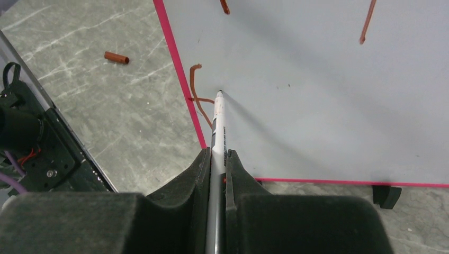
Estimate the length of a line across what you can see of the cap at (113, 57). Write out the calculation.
Physical span ≈ 4.3 cm
Edge pixels: (104, 55), (129, 61)
Apparent span = √((129 - 104)² + (61 - 55)²) = 26 px
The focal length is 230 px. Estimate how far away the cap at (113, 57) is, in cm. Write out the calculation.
Depth = focal length × physical span / apparent span = 230 × 4.3 / 26 = 38.0 cm
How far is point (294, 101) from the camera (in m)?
0.184
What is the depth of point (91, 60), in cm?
38.6
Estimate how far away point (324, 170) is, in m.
0.256
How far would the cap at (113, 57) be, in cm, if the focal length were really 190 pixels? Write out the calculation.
Depth = focal length × physical span / apparent span = 190 × 4.3 / 26 = 31.4 cm
